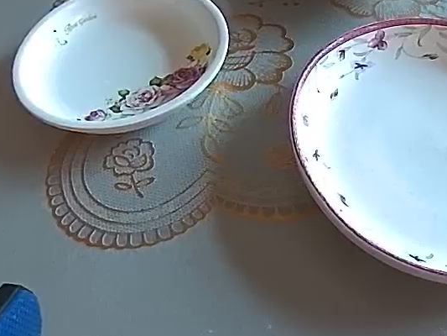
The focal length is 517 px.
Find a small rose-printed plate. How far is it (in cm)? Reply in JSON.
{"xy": [121, 55], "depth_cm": 37.0}
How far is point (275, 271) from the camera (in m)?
0.269
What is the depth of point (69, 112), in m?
0.332
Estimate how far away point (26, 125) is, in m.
0.336
